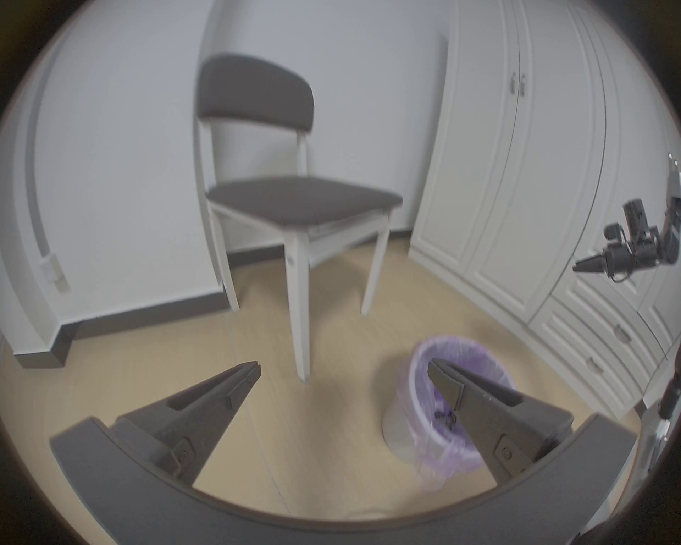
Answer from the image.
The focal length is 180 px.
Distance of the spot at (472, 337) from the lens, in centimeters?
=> 62.5 centimeters
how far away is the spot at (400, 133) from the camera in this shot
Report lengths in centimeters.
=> 87.1 centimeters
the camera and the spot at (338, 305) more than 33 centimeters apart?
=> Yes
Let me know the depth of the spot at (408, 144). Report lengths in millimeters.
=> 933 millimeters
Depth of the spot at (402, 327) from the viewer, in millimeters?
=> 655 millimeters
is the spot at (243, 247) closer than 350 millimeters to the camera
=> No
